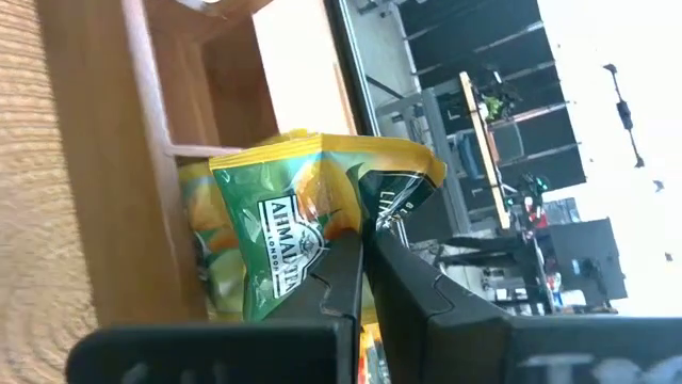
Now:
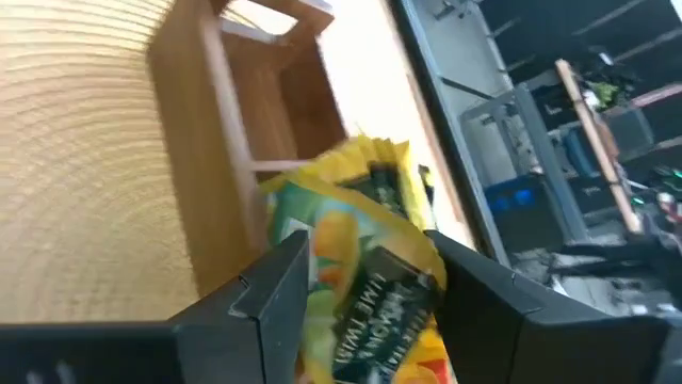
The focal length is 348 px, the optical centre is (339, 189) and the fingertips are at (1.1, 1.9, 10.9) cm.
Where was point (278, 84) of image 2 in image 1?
[203, 59]
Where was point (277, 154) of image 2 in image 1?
[199, 139]
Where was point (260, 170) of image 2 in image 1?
[181, 154]
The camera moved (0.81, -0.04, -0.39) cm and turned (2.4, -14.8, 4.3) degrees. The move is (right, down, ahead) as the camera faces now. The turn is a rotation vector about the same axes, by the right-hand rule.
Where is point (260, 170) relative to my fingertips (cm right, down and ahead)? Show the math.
Match in image 1: (181, 154)
Lens distortion: small
Without the rotation = (181, 154) rotated by (-2.4, 14.8, -4.3) degrees = (279, 179)
Parallax in x = 279 - 260 = 19 px
Pixels from centre = 279 - 339 = -60 px
Depth = (focal length × move right - pixels from centre × move ahead) / parallax = (348 × 0.81 - (-60) × (-0.39)) / 19 = (281.88 - 23.4) / 19 = 258.48 / 19 = 13.6 cm
Right of the camera = (x - centre x) × depth / focal length = (260 - 339) × 13.6 / 348 = -3.1 cm
Down from the camera = (y - centre y) × depth / focal length = (170 - 189) × 13.6 / 348 = -0.7 cm
From the fingertips = (right, down, depth) - fingertips = (-3.1, -0.7, 13.6) - (1.1, 1.9, 10.9) = (-4.2, -2.6, 2.7) cm
If I closed now, would that point be between the fingertips? no
